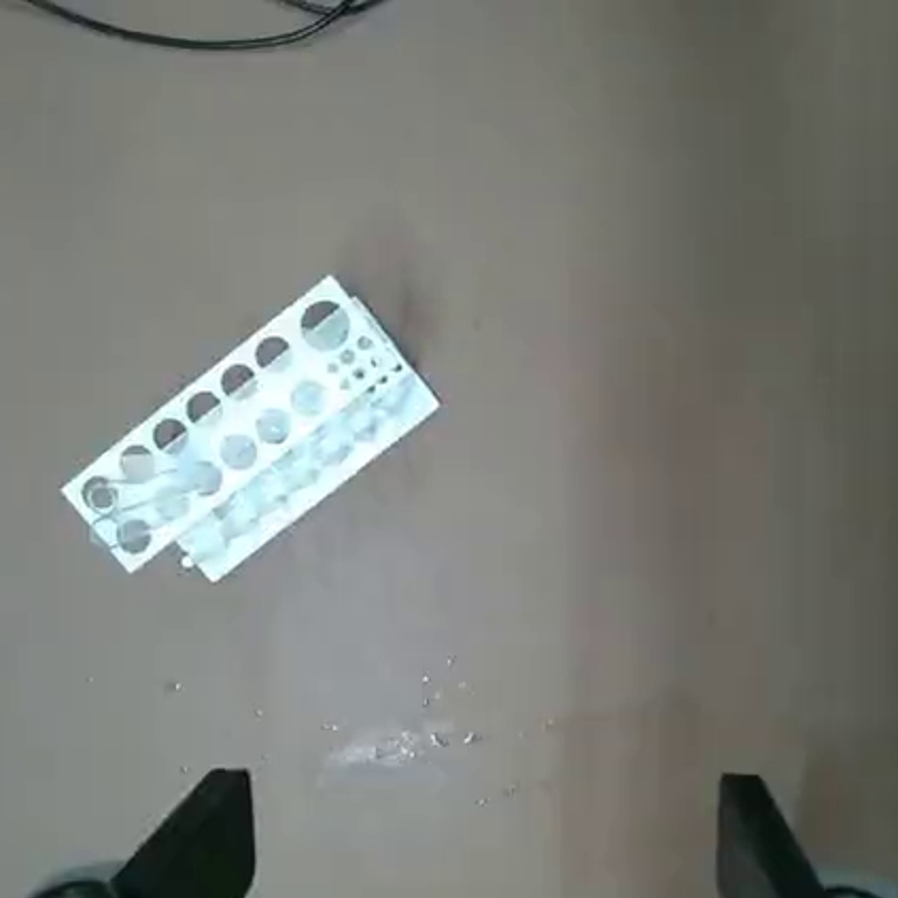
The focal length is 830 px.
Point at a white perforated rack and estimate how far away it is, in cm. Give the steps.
Position in the image: (315, 393)
Endpoints: (113, 554), (386, 338)
Size in pixels = √((386 - 113)² + (554 - 338)²) = 348 px
True size ≈ 22.5 cm
Distance from the camera = focal length · true size / size in pixels = 830 · 22.5 / 348 = 53.7 cm
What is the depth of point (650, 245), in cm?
60.3
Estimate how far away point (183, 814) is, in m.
0.120
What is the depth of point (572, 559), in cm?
63.1
